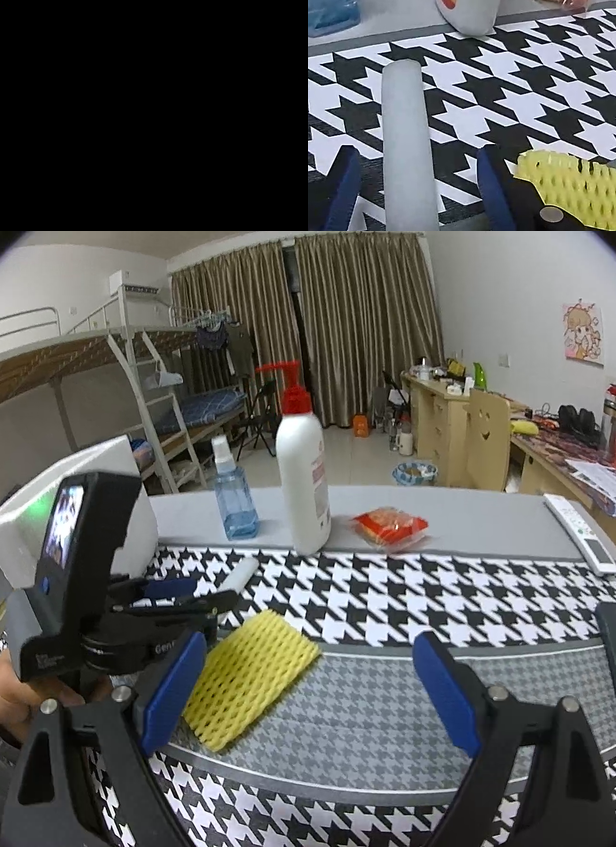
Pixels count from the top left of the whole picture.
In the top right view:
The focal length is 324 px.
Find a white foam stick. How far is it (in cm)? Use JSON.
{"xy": [408, 166], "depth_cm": 14.3}
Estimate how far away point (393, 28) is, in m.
0.214
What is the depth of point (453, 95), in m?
0.180
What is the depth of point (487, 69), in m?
0.193
